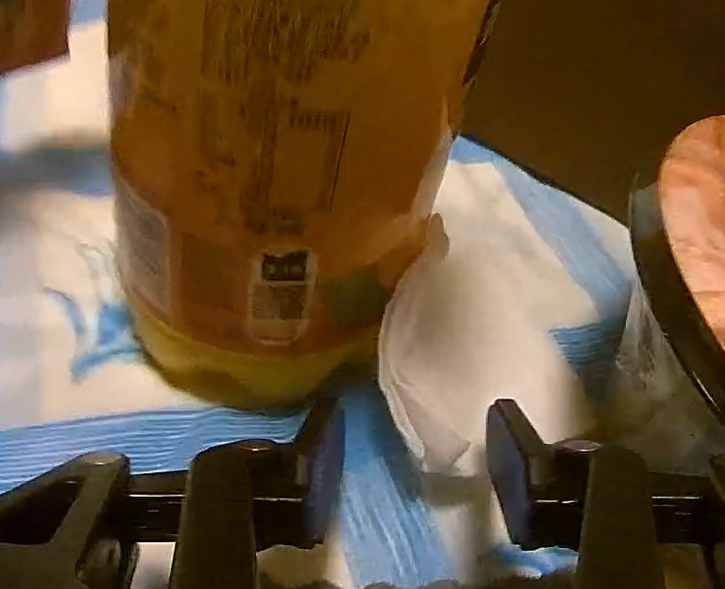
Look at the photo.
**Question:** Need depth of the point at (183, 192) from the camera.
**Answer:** 13.0 cm

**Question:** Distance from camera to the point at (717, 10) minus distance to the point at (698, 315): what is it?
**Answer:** 7.2 cm

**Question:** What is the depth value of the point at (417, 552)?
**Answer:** 16.3 cm

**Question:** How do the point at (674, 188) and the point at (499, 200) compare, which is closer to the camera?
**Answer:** the point at (674, 188)

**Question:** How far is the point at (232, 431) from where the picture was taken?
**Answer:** 17.8 cm

